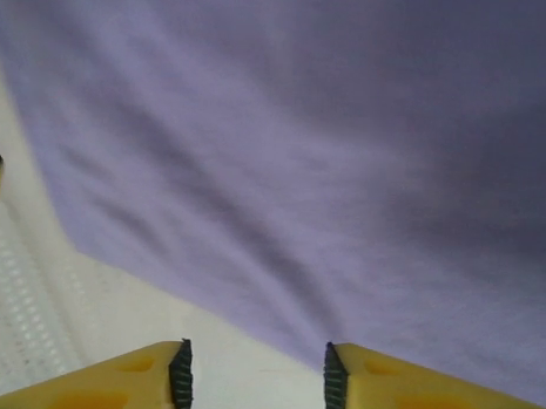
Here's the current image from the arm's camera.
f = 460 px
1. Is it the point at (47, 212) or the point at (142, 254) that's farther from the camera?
point at (47, 212)
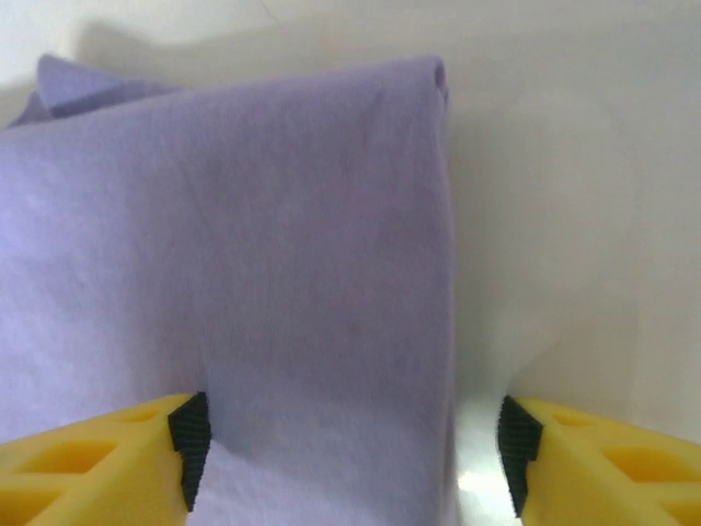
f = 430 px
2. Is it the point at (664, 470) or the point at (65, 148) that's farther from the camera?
point at (65, 148)
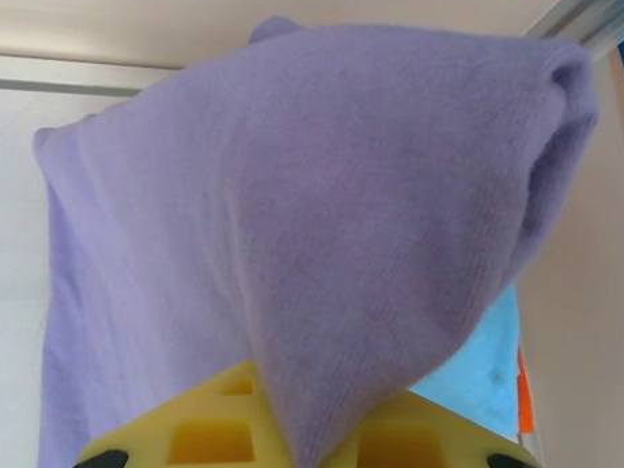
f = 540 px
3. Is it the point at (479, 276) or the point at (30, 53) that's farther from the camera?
point at (30, 53)
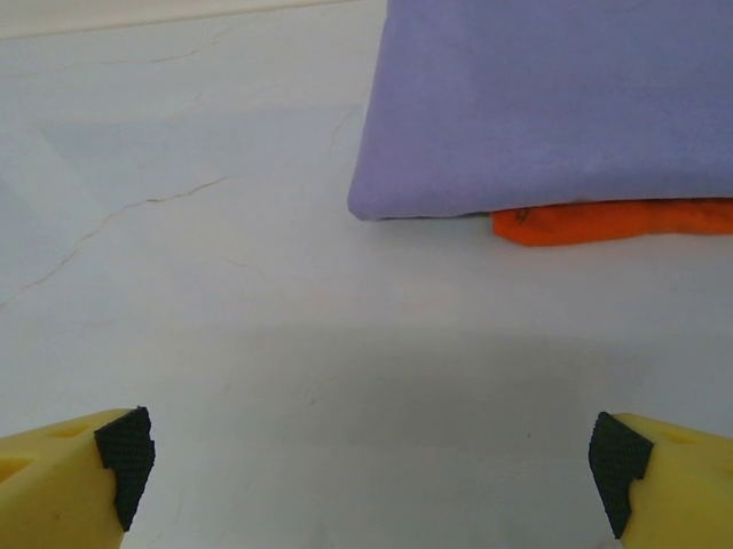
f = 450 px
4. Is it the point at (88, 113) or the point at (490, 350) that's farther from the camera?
point at (88, 113)
